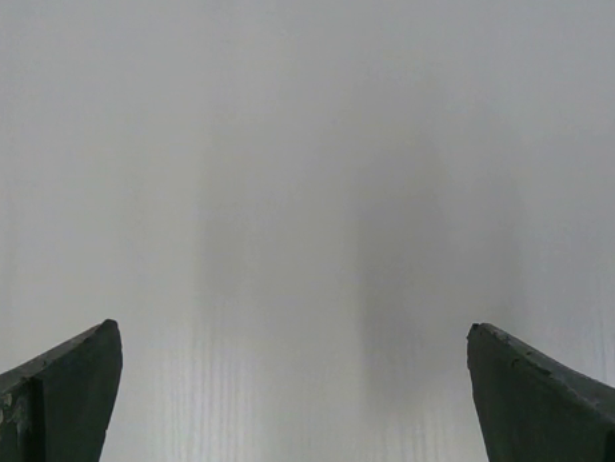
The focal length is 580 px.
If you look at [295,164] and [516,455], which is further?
[295,164]

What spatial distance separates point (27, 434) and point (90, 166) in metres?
0.27

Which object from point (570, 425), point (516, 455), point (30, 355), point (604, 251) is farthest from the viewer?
point (30, 355)

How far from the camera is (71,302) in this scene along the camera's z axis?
1.101ft

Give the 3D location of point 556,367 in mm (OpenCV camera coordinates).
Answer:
(49, 27, 111)

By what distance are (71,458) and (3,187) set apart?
304 millimetres

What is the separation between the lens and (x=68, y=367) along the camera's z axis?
11.4cm

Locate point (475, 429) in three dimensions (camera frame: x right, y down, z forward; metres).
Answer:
(0.073, 0.086, 0.246)

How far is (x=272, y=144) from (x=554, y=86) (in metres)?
0.14

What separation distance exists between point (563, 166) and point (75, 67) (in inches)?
11.38

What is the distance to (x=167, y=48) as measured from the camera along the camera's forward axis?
1.112ft

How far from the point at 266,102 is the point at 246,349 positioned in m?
0.13

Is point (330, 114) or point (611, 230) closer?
point (611, 230)

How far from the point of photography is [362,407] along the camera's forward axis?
0.26 metres

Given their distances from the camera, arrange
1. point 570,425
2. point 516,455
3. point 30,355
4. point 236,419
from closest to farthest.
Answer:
point 570,425
point 516,455
point 236,419
point 30,355

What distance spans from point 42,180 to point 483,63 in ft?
0.87

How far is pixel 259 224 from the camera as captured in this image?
0.30 meters

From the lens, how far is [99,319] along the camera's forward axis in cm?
32.6

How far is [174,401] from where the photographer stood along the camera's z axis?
30.1 cm

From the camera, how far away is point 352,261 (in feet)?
0.91

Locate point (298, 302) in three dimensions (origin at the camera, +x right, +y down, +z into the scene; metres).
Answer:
(-0.005, 0.035, 0.285)

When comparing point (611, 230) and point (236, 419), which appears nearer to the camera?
point (611, 230)

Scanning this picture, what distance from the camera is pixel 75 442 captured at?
0.381ft
